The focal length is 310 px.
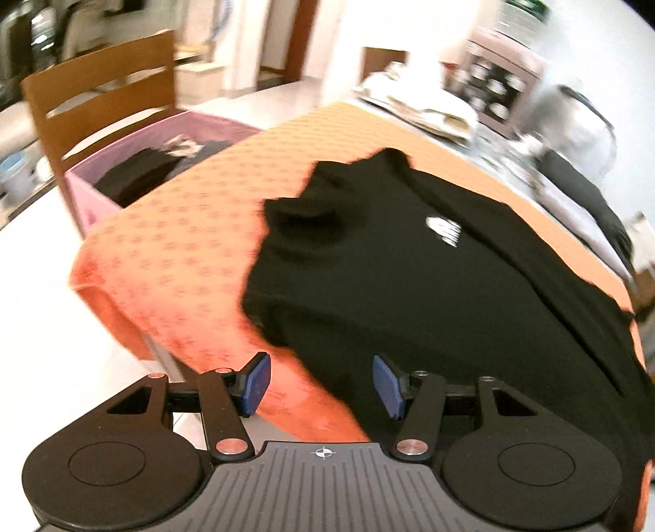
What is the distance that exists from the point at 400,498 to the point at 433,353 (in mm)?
200

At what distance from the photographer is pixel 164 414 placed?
7.0 cm

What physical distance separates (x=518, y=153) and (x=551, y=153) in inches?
5.70

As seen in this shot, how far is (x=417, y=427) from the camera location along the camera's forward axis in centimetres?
6.8

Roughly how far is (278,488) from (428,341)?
21.1 cm

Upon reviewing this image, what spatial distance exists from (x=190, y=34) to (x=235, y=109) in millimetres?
1244

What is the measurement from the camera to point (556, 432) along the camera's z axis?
0.174 ft

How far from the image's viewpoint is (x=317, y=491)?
47mm

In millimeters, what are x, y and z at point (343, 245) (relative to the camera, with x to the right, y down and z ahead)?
(19, -34, 281)

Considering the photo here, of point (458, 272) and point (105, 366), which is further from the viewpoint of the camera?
point (105, 366)

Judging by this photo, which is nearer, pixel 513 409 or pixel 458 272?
pixel 513 409

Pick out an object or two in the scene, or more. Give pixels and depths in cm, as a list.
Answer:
- pink basket (88,192): 42.8 cm
- wooden chair (102,86): 45.9 cm
- orange patterned tablecloth (184,246): 24.8 cm
- black T-shirt (409,278): 27.7 cm
- small white chest logo (444,231): 34.3 cm

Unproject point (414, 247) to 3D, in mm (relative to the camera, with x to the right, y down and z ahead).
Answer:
(95, -37, 308)

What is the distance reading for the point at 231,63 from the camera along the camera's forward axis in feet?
7.463

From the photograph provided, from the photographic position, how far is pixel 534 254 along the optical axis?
0.354 m

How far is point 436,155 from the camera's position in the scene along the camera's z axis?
20.10 inches

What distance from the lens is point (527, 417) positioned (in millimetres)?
62

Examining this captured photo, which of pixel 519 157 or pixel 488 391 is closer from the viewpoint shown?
pixel 488 391
